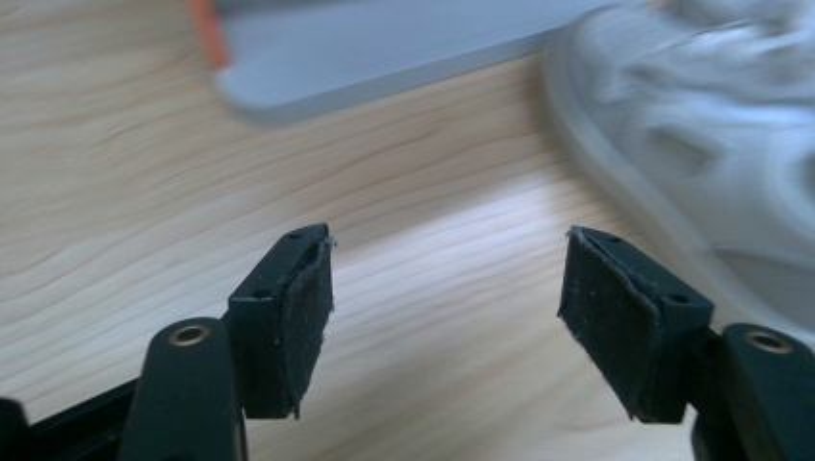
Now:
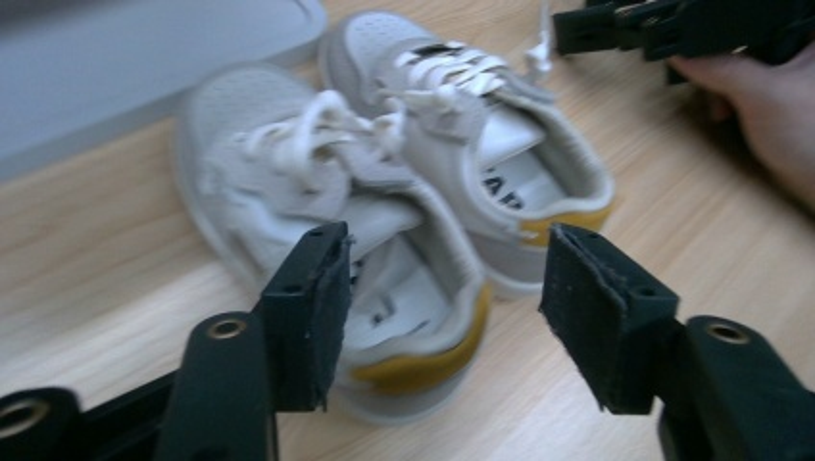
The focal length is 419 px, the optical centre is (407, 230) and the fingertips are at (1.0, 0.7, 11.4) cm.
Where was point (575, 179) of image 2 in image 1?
out of view
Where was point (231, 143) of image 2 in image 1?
[659, 50]
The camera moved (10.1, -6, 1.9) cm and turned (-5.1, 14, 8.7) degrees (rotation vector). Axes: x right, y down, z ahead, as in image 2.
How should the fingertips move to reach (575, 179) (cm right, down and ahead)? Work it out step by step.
Match in image 1: out of view, so can't triangulate
Estimated depth ≈ 17.9 cm
Right of the camera = (x − centre x) × depth ÷ focal length = (575 − 407) × 17.9 ÷ 419 = 7.2 cm
Down from the camera = (y − centre y) × depth ÷ focal length = (179 − 230) × 17.9 ÷ 419 = -2.2 cm
From the fingertips = (right, down, depth) − fingertips = (7.2, -2.2, 17.9) − (1.0, 0.7, 11.4) = (6.2, -2.9, 6.5) cm
Would closing now pinch that exact spot? no
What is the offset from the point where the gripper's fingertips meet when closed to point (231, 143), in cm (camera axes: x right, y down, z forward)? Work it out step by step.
Match in image 1: (659, 50)
Lens distortion: small
Without the rotation = (659, 50) rotated by (5.1, -14, -8.7) degrees = (513, -2)
Shift in x = 513 − 231 = 282 px
Pixels from centre = 513 − 407 = 106 px
Depth = (focal length × move right − pixels from centre × move ahead) ÷ shift = (419 × 10.1 − 106 × 1.9) ÷ 282 = (4231.9 − 201.4) ÷ 282 = 4030.5 ÷ 282 = 14.3 cm
Right of the camera = (x − centre x) × depth ÷ focal length = (231 − 407) × 14.3 ÷ 419 = -6.0 cm
Down from the camera = (y − centre y) × depth ÷ focal length = (143 − 230) × 14.3 ÷ 419 = -3.0 cm
From the fingertips = (right, down, depth) − fingertips = (-6.0, -3.0, 14.3) − (1.0, 0.7, 11.4) = (-7.0, -3.7, 2.9) cm
Would closing now pinch that exact spot? no
